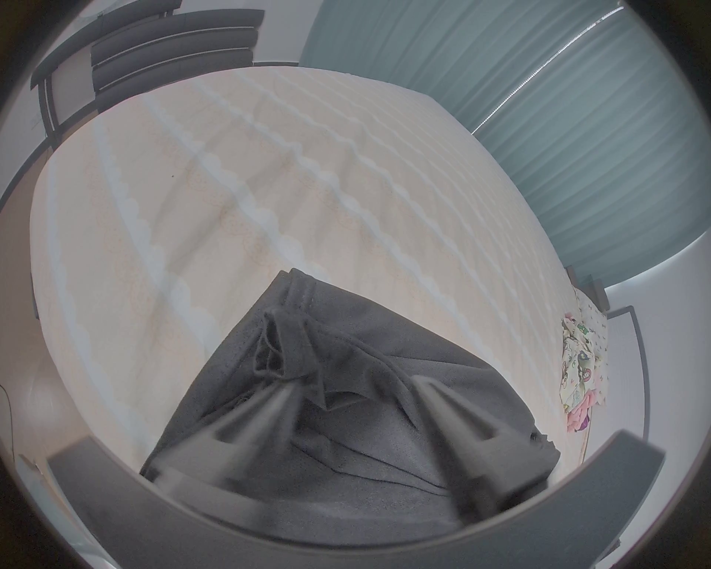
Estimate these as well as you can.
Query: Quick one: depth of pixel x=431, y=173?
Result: 28 cm
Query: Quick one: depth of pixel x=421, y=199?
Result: 23 cm
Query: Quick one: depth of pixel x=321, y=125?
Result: 21 cm
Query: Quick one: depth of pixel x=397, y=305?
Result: 16 cm
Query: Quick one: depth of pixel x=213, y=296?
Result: 10 cm
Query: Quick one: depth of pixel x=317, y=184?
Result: 17 cm
